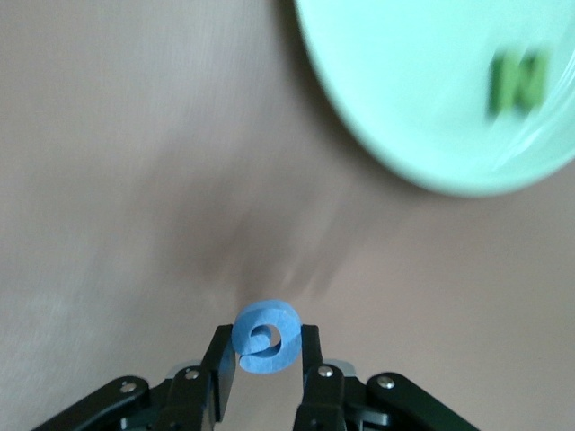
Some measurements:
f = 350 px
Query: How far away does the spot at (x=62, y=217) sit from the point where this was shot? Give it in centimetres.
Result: 15.3 centimetres
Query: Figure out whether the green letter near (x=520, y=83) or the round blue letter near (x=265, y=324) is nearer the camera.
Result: the round blue letter
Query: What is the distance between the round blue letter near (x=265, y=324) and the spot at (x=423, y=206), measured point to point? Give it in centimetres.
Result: 11.0 centimetres
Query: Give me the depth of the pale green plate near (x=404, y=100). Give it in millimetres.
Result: 175 millimetres
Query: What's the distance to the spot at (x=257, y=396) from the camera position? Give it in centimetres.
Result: 19.7 centimetres
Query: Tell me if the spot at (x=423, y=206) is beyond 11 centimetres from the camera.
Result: yes
